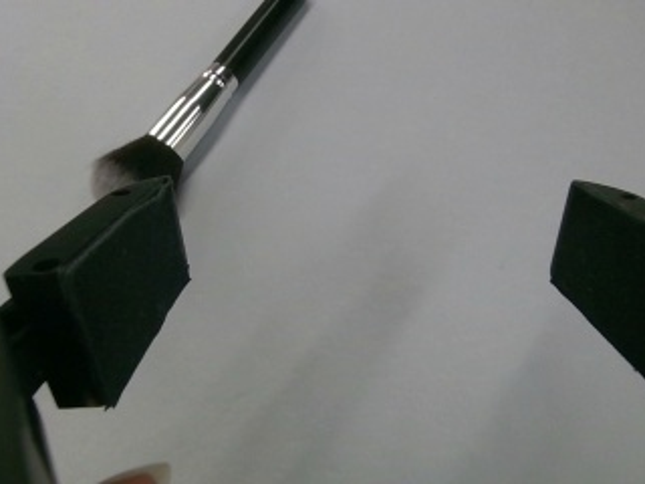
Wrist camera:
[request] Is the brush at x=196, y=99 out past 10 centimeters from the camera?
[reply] yes
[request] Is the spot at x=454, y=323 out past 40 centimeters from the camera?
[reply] no
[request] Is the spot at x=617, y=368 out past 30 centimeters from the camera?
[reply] no
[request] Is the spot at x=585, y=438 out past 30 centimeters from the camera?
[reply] no
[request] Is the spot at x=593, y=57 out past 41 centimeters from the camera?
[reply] no
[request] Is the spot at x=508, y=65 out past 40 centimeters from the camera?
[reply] no
